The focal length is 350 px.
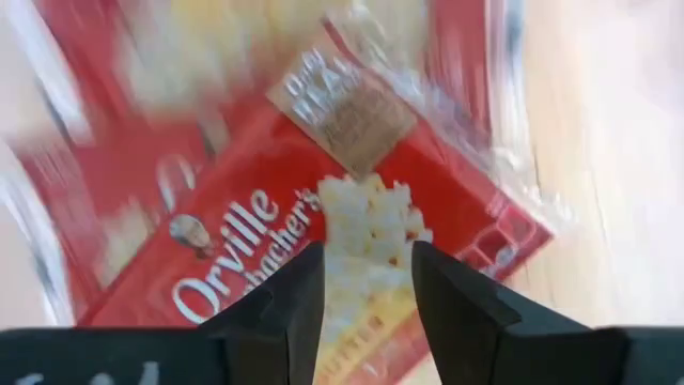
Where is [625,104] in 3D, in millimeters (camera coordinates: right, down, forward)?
(123, -39, 147)

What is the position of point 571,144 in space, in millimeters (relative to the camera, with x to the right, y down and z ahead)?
(100, -21, 147)

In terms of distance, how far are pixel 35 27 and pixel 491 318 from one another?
0.214 metres

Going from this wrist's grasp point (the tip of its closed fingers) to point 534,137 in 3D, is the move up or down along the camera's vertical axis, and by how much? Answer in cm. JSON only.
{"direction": "up", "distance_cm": 4.3}

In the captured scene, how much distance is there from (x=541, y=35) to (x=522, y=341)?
14.6 centimetres

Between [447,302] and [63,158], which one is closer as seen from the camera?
[447,302]

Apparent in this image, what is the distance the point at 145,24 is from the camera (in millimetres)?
150

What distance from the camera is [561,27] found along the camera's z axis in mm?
149

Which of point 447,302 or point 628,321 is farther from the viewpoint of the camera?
point 628,321

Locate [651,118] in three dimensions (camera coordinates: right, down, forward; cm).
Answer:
(13.3, -3.2, 14.6)

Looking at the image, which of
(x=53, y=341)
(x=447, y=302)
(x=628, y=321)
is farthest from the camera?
(x=628, y=321)

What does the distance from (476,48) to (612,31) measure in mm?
60

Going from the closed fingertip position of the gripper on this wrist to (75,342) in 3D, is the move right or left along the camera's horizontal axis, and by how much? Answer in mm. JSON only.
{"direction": "left", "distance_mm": 37}

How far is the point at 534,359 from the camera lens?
0.167 ft

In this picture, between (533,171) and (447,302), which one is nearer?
(447,302)

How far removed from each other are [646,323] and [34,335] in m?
0.196

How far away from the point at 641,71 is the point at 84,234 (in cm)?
25.4

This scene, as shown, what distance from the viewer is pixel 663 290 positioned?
143 millimetres

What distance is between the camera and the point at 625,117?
147 mm

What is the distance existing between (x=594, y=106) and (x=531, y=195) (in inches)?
1.89

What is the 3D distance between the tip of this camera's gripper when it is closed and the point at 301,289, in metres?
0.042

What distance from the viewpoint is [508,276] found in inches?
5.52

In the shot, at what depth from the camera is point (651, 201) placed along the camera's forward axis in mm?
145

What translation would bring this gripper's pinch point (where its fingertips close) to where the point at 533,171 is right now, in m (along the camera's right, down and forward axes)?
(0.072, -0.028, 0.038)

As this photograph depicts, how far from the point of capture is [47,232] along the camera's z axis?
0.155 metres

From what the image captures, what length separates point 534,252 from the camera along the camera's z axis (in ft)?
0.472

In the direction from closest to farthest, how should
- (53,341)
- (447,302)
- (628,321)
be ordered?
(53,341), (447,302), (628,321)
